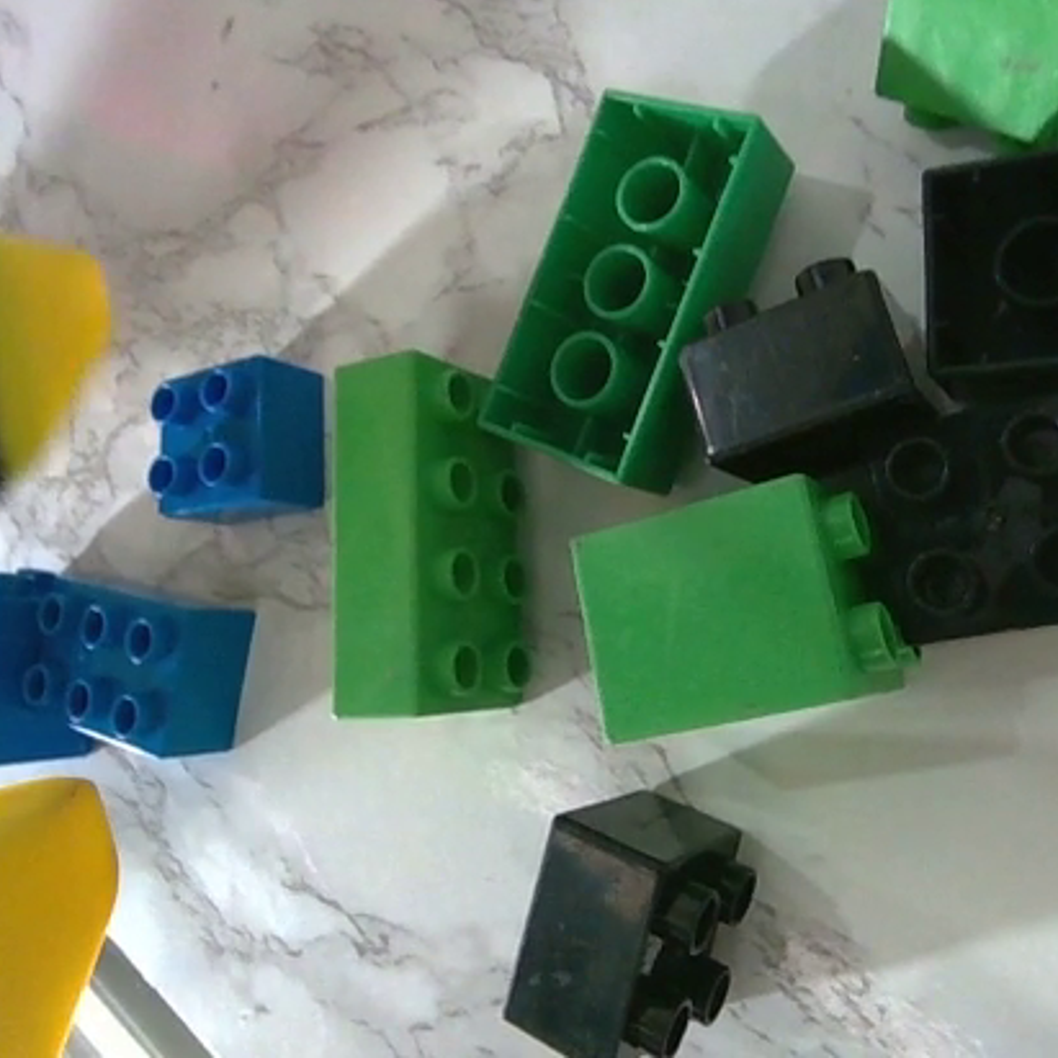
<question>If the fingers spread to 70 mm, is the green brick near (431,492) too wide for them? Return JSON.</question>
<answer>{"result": false}</answer>
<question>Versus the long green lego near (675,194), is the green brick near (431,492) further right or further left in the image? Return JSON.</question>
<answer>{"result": "left"}</answer>
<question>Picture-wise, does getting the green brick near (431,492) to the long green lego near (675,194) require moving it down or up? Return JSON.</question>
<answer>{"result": "up"}</answer>
